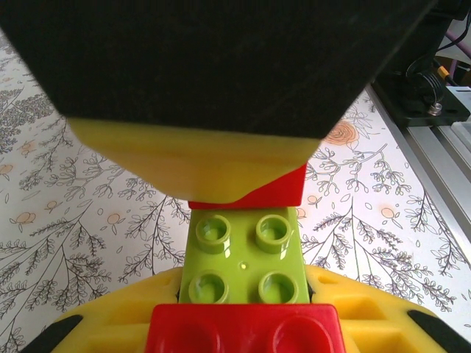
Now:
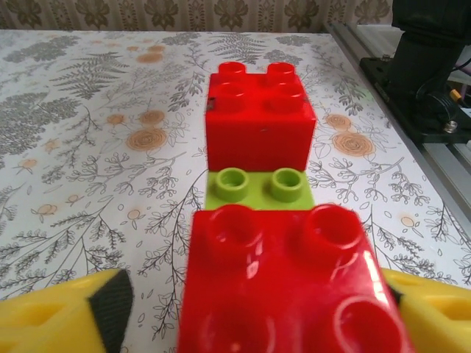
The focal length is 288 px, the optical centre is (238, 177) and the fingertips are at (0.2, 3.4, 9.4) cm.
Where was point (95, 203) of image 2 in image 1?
[74, 208]
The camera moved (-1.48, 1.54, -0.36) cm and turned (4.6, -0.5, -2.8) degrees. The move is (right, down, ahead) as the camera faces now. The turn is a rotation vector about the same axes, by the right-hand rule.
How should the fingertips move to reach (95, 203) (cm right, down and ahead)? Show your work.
Same point in image 1: (74, 208)
Lens distortion: small
With the camera's turn undone = (74, 208) rotated by (-4.6, 0.5, 2.8) degrees = (74, 223)
Shift in x = 74 - 95 = -21 px
Pixels from centre = 74 - 238 = -164 px
Depth = (focal length × move right - pixels from centre × move ahead) / shift = (288 × (-1.48) - (-164) × (-0.36)) / (-21) = (-426.24 - 59.04) / (-21) = -485.28 / (-21) = 23.1 cm
Right of the camera = (x - centre x) × depth / focal length = (95 - 238) × 23.1 / 288 = -11.5 cm
Down from the camera = (y - centre y) × depth / focal length = (203 - 177) × 23.1 / 288 = 2.1 cm
Offset = (right, down, depth) - fingertips = (-11.5, 2.1, 23.1) - (0.2, 3.4, 9.4) = (-11.7, -1.3, 13.7) cm
Between the fingers? no
